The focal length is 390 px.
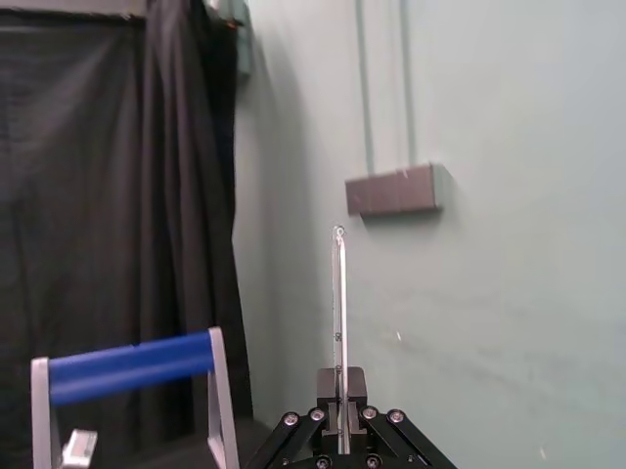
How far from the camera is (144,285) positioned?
45.81 inches

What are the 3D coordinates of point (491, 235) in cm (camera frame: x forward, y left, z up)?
(69.0, -31.4, 0.9)

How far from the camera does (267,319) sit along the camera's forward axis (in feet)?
4.777

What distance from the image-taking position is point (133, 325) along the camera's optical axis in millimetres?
1214

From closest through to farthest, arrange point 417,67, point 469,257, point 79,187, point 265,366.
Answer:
1. point 469,257
2. point 417,67
3. point 79,187
4. point 265,366

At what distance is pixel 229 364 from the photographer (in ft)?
3.511

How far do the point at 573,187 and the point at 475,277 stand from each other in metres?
0.227

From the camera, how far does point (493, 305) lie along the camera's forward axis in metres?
0.696

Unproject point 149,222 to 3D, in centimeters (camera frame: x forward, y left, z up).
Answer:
(116.0, 50.7, 5.6)

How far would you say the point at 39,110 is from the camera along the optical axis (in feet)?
3.895

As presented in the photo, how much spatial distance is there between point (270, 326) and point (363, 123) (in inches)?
32.97

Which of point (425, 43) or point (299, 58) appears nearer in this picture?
point (425, 43)

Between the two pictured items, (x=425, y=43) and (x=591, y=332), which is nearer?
(x=591, y=332)

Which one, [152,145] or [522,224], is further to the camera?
[152,145]

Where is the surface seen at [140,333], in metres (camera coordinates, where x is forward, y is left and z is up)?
(1.192, 0.549, -0.290)

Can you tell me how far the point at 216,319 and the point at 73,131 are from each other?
765mm

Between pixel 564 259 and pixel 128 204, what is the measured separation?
1.173 meters

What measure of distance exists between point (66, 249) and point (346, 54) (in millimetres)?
1029

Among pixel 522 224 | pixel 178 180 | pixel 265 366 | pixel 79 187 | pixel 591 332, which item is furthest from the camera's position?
pixel 265 366

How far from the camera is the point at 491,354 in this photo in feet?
2.313

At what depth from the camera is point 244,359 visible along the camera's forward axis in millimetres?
1106

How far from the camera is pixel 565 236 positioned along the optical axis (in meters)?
0.589

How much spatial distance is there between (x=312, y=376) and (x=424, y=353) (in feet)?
1.646
